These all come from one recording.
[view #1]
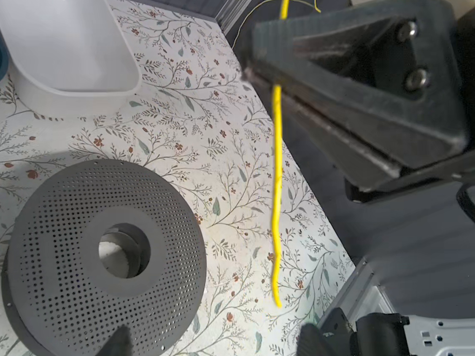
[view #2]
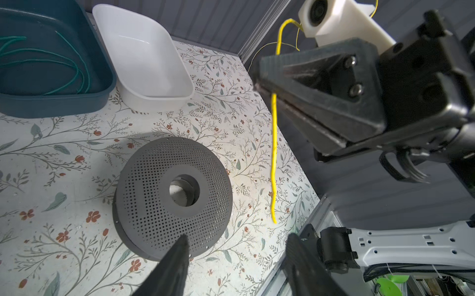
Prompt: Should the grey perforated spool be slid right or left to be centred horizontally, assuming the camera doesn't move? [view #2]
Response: right

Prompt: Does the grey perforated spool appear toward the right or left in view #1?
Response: left

